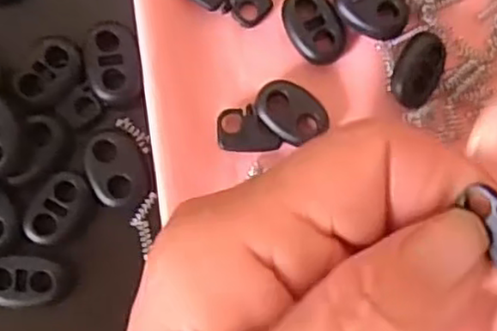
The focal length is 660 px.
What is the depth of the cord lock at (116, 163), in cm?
17.8
